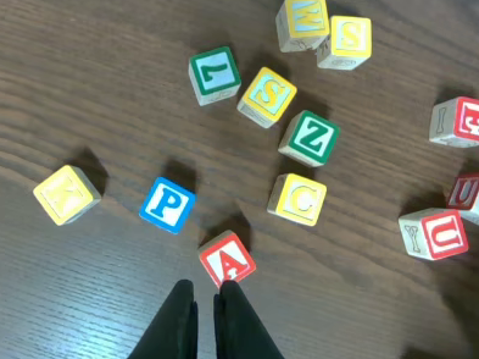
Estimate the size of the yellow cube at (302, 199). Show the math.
True size ≈ 3.4 cm
Edge pixels: (273, 190), (321, 206)
Size in pixels = √((321 - 273)² + (206 - 190)²) = 51 px
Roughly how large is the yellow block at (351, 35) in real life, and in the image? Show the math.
True size ≈ 2.9 cm
Edge pixels: (351, 17), (351, 56)
Size in pixels = 56 - 17 = 39 px
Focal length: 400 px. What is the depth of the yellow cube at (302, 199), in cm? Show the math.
Depth = focal length · true size / size in pixels = 400 · 3.4 / 51 = 26.7 cm
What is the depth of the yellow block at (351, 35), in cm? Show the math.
Depth = focal length · true size / size in pixels = 400 · 2.9 / 39 = 29.7 cm
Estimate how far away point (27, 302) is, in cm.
28.8
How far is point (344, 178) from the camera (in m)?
0.310
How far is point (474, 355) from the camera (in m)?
0.303
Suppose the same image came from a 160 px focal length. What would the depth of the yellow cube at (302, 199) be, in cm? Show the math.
Depth = focal length · true size / size in pixels = 160 · 3.4 / 51 = 10.7 cm
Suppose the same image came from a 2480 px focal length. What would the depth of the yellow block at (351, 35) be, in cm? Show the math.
Depth = focal length · true size / size in pixels = 2480 · 2.9 / 39 = 184.4 cm
